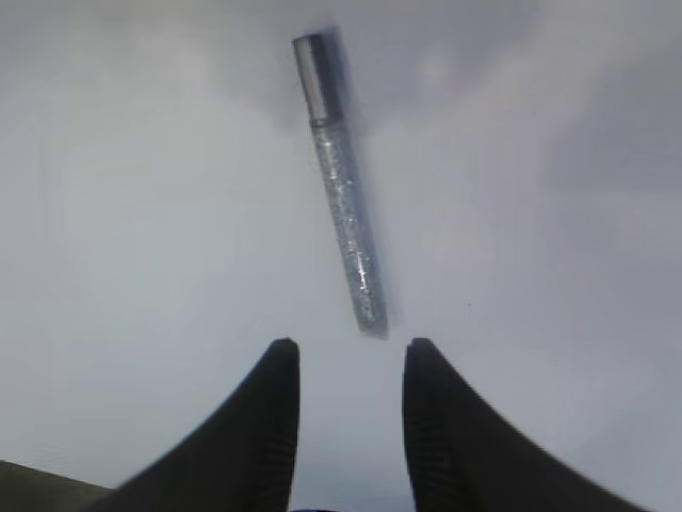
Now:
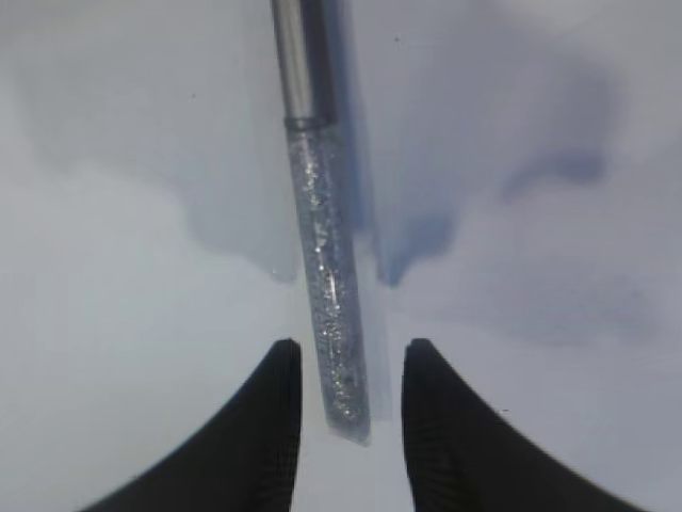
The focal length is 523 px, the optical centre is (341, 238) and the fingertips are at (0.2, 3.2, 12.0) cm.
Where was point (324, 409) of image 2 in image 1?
[354, 313]
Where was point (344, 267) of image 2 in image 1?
[359, 213]
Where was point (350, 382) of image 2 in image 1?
[370, 292]
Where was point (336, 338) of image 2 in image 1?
[359, 258]
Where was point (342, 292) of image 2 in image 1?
[360, 227]
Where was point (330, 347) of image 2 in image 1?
[356, 265]
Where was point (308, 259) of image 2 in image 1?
[334, 211]
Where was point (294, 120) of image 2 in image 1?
[315, 120]
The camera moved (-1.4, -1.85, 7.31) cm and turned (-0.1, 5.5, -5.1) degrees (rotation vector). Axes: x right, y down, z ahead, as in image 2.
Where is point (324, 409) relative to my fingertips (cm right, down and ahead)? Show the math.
Same point in image 1: (354, 313)
Lens distortion: small
Without the rotation = (354, 313) rotated by (0.1, -5.5, 5.1) degrees = (297, 311)
Disparity in y = 311 − 409 = -98 px
Pixels from centre = 311 − 238 = 73 px
Depth = (focal length × move down − pixels from centre × move ahead) ÷ disparity = (523 × (-1.85) − 73 × 7.31) ÷ (-98) = (-967.55 − 533.63) ÷ (-98) = -1501.18 ÷ (-98) = 15.3 cm
Right of the camera = (x − centre x) × depth ÷ focal length = (324 − 341) × 15.3 ÷ 523 = -0.5 cm
Down from the camera = (y − centre y) × depth ÷ focal length = (409 − 238) × 15.3 ÷ 523 = 5.0 cm
Offset = (right, down, depth) − fingertips = (-0.5, 5.0, 15.3) − (0.2, 3.2, 12.0) = (-0.7, 1.8, 3.3) cm
Between the fingers? no
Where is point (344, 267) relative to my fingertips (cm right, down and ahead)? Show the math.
Same point in image 1: (359, 213)
Lens distortion: small
Without the rotation = (359, 213) rotated by (0.1, -5.5, 5.1) degrees = (311, 212)
Disparity in y = 212 − 267 = -55 px
Pixels from centre = 212 − 238 = -26 px
Depth = (focal length × move down − pixels from centre × move ahead) ÷ disparity = (523 × (-1.85) − (-26) × 7.31) ÷ (-55) = (-967.55 − (-190.06)) ÷ (-55) = -777.49 ÷ (-55) = 14.1 cm
Right of the camera = (x − centre x) × depth ÷ focal length = (344 − 341) × 14.1 ÷ 523 = 0.1 cm
Down from the camera = (y − centre y) × depth ÷ focal length = (267 − 238) × 14.1 ÷ 523 = 0.8 cm
Offset = (right, down, depth) − fingertips = (0.1, 0.8, 14.1) − (0.2, 3.2, 12.0) = (-0.1, -2.4, 2.1) cm
Between the fingers? no
